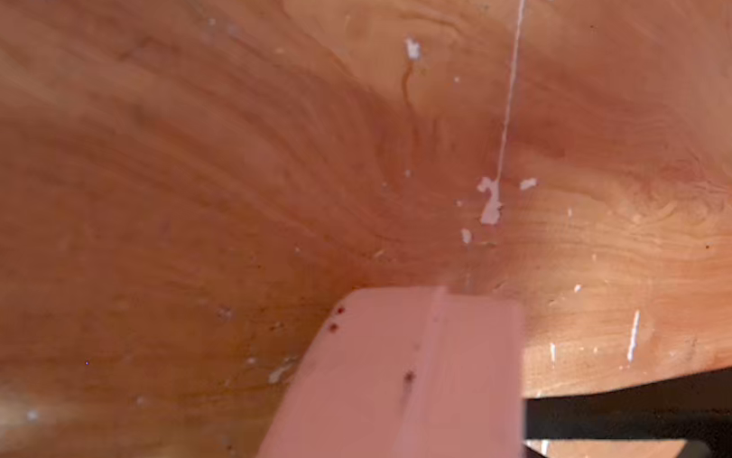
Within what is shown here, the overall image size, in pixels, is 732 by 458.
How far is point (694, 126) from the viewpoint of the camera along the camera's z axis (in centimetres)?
30.4

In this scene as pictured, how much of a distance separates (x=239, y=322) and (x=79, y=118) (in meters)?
0.047

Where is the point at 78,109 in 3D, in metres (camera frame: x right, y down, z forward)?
(-0.042, -0.016, 0.092)

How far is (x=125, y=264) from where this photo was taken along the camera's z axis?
10.2cm

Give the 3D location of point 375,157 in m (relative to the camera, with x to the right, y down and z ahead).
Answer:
(0.002, -0.015, 0.140)

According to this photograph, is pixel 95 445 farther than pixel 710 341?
No

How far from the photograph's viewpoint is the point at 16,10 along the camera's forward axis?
8.4cm

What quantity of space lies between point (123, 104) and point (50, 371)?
0.041 meters

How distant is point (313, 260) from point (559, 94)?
10.8 cm

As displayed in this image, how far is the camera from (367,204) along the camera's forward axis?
142mm

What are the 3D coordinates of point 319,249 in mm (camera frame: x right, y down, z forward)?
(-10, 5, 133)

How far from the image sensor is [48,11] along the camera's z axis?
8.7 cm

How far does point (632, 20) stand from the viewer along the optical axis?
0.225 metres

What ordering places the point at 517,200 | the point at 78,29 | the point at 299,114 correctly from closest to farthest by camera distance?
1. the point at 78,29
2. the point at 299,114
3. the point at 517,200

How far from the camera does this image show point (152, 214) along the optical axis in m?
0.104

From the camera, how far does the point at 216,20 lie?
10.6 centimetres

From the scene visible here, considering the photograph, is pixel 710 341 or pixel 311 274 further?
pixel 710 341

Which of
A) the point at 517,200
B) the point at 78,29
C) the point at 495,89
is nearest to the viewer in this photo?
the point at 78,29

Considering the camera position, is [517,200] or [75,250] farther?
[517,200]

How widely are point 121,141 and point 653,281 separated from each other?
287 millimetres

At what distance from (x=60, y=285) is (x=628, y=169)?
22.6 centimetres

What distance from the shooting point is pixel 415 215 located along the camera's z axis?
156mm

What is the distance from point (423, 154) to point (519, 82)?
45mm
